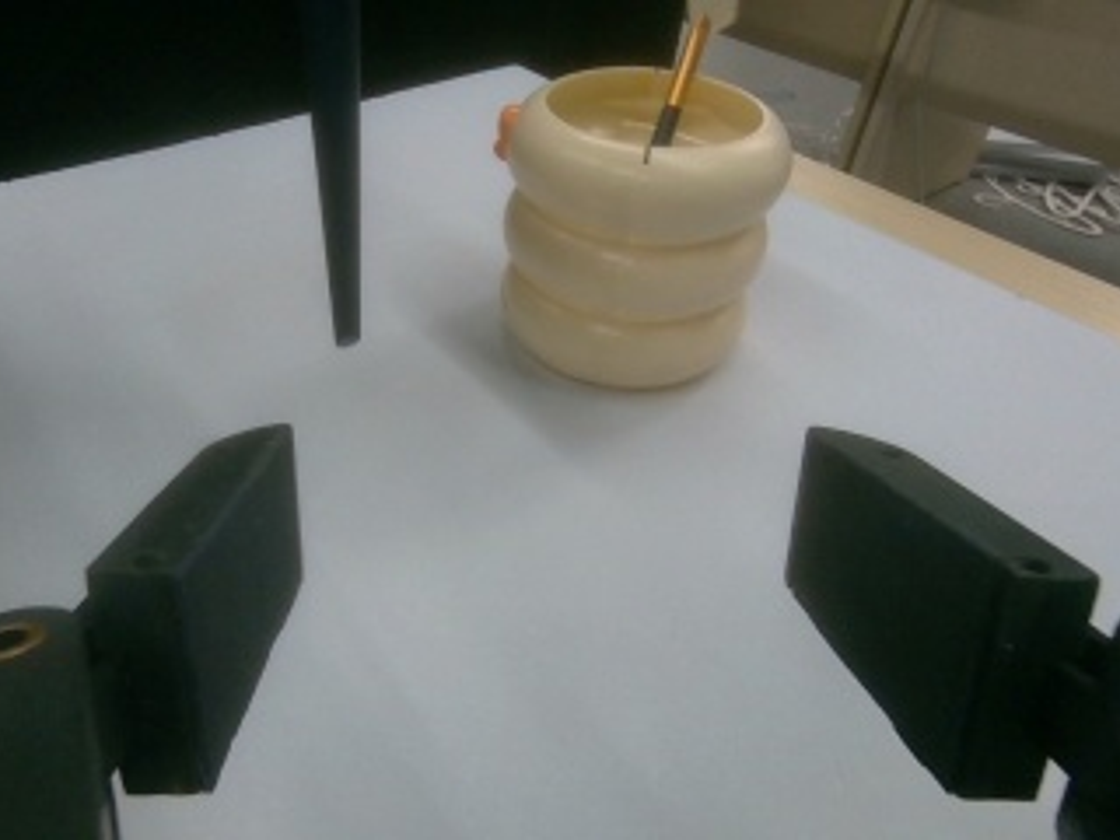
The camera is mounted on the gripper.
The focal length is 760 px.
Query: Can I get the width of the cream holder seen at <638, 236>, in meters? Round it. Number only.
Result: 0.09
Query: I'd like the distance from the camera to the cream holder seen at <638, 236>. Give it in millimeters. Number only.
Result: 254
